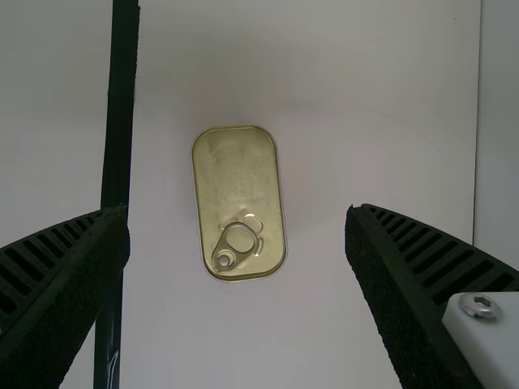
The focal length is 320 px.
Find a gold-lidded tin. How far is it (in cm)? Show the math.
Position in the image: (235, 158)
Endpoints: (231, 126), (246, 278)
Size in the image = sqrt((246 - 231)**2 + (278 - 126)**2) = 153 px
Physical size ~ 9.9 cm
Distance = focal length * physical size / size in the image = 320 * 9.9 / 153 = 20.7 cm
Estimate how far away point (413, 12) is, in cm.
28.0
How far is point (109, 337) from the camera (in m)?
0.236
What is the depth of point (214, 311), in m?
0.249
